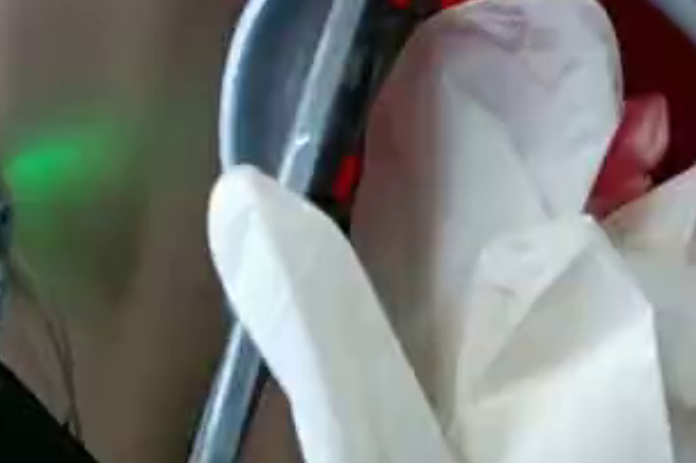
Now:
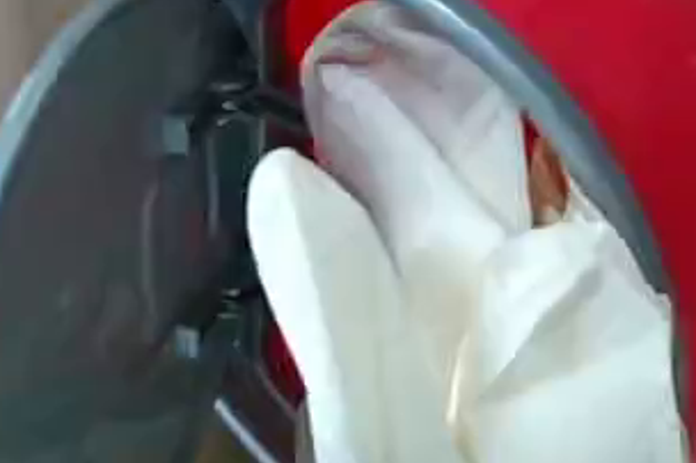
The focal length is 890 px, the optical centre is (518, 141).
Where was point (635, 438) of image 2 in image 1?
moved
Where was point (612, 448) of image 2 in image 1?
moved
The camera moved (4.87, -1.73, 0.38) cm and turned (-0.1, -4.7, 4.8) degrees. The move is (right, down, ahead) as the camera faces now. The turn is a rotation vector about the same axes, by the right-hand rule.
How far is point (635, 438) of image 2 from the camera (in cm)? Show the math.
Match in image 1: it moved, so can't triangulate
Estimated depth ≈ 11.9 cm
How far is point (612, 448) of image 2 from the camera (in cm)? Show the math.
Match in image 1: it moved, so can't triangulate
Estimated depth ≈ 11.9 cm
